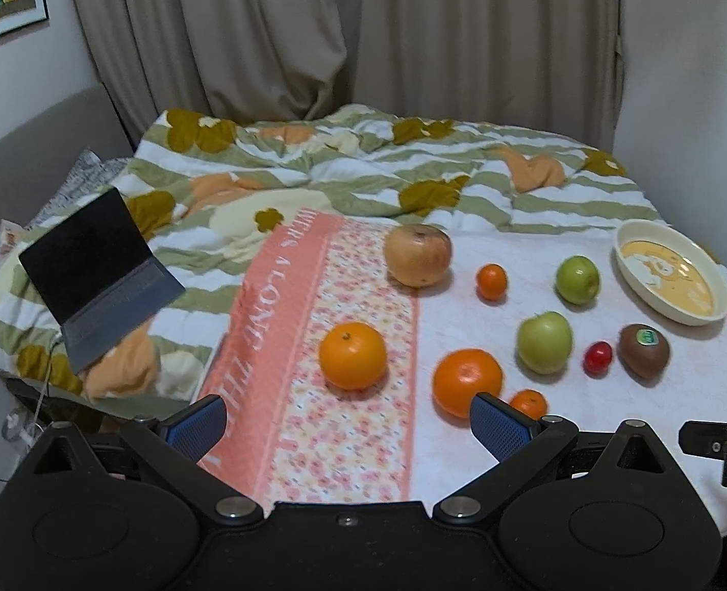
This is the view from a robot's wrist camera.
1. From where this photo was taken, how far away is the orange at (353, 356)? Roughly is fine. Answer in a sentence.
The camera sees the orange at (353, 356) at a depth of 30 cm.
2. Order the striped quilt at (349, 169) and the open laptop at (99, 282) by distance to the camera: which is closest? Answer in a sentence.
For the striped quilt at (349, 169) versus the open laptop at (99, 282), closer to the camera is the open laptop.
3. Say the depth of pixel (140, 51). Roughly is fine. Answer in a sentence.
The camera sees pixel (140, 51) at a depth of 112 cm.
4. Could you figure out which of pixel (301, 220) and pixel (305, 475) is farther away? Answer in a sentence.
Between pixel (301, 220) and pixel (305, 475), the more distant from the lens is pixel (301, 220).
